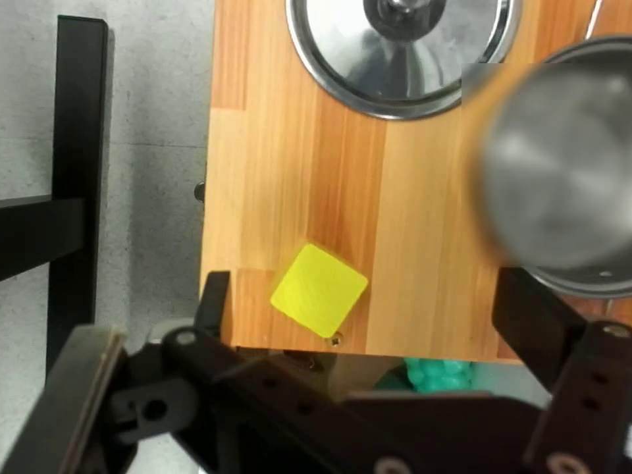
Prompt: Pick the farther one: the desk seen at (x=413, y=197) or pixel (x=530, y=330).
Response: The desk seen at (x=413, y=197).

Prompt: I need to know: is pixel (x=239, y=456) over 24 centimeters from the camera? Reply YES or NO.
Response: NO.

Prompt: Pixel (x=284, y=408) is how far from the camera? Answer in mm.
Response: 86 millimeters.

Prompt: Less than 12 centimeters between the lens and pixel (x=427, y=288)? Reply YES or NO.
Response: NO.

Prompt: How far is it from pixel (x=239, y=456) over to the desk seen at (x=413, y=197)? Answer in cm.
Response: 16.2 centimeters.

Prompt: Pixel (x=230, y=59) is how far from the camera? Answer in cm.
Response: 21.2 centimeters.

